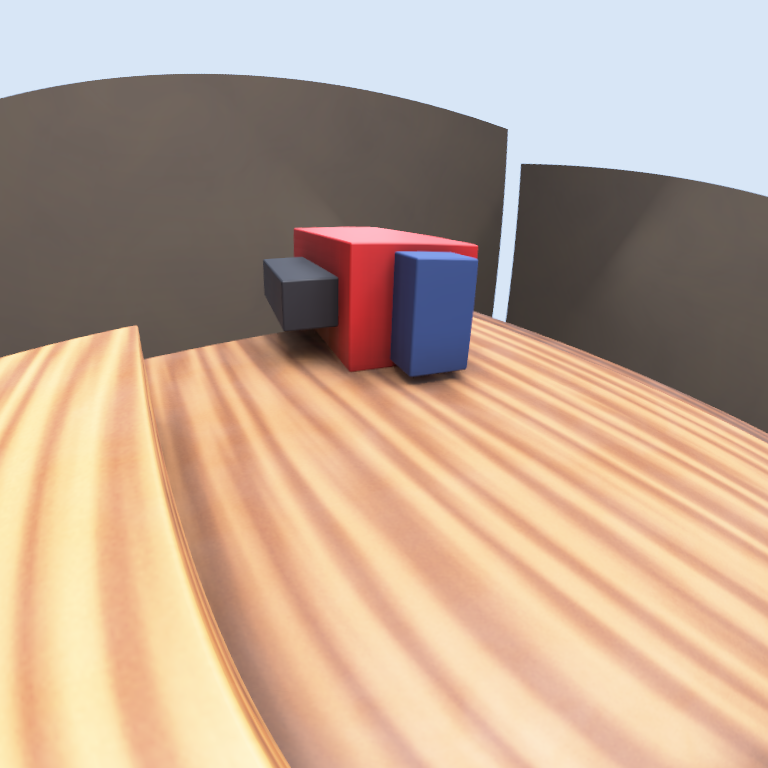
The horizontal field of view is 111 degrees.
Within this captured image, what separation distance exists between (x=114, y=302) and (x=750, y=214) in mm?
2745

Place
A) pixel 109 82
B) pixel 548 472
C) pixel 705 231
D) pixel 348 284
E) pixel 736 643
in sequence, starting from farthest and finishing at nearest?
pixel 705 231 → pixel 109 82 → pixel 348 284 → pixel 548 472 → pixel 736 643

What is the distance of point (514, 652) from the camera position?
11.7cm

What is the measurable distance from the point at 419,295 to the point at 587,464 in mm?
167

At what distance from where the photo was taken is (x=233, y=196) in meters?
1.367

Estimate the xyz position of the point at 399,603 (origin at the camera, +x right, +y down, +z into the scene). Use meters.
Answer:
(0.006, 0.086, 0.139)

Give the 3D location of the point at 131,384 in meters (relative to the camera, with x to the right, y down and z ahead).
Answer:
(-0.106, 0.000, 0.145)

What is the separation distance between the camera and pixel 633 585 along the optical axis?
0.138 meters

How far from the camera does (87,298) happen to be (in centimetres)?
117.5

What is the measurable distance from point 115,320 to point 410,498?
5.010ft

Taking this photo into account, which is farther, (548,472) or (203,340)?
(203,340)

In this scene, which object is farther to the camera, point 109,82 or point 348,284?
point 109,82

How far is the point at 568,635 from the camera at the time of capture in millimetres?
121

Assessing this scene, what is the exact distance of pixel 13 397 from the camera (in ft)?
0.415

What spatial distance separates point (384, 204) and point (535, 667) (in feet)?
6.273

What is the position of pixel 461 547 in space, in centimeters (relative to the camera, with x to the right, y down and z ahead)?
(3.5, 7.4, 16.7)

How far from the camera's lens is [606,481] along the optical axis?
0.208 meters

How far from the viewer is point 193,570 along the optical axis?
0.327 ft

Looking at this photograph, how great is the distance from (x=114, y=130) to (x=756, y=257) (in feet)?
8.870

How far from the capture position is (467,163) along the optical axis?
1.939m

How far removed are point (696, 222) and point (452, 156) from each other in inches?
51.78

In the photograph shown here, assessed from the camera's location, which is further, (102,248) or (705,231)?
(705,231)

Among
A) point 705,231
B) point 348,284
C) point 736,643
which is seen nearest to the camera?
point 736,643
